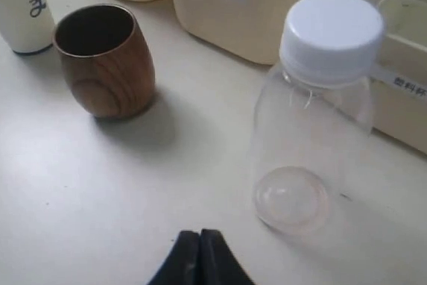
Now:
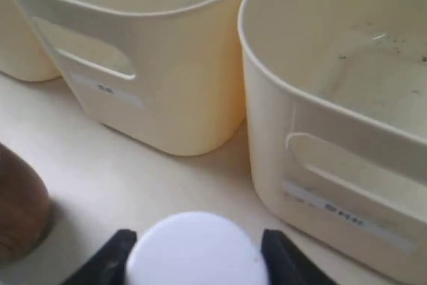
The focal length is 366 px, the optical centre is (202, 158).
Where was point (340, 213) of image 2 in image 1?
[406, 85]
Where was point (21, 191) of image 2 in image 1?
[145, 55]
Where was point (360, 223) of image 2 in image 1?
[423, 93]
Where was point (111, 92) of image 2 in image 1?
out of view
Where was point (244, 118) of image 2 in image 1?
hidden
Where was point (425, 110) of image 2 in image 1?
out of view
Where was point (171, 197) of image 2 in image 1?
[251, 93]
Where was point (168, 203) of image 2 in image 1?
[248, 97]
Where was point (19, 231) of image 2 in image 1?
[138, 87]
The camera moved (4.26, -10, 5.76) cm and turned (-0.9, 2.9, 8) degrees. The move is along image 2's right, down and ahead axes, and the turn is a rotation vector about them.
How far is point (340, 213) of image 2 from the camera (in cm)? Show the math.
In image 1: (406, 85)
Lens distortion: small
Without the rotation = (406, 85) rotated by (0.9, -2.9, -8) degrees = (371, 55)
Disparity in y = 55 - 213 = -158 px
Pixels from centre = 55 - 158 = -103 px
Depth = (focal length · move down - pixels from centre · move ahead) / disparity = (366 · (-10) - (-103) · 5.76) / (-158) = (-3660 - (-593.28)) / (-158) = -3066.72 / (-158) = 19.4 cm
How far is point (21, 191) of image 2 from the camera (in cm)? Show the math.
In image 1: (145, 55)
Lens distortion: small
Without the rotation = (145, 55) rotated by (0.9, -2.9, -8) degrees = (111, 58)
Disparity in y = 58 - 191 = -133 px
Pixels from centre = 58 - 158 = -100 px
Depth = (focal length · move down - pixels from centre · move ahead) / disparity = (366 · (-10) - (-100) · 5.76) / (-133) = (-3660 - (-576)) / (-133) = -3084 / (-133) = 23.2 cm
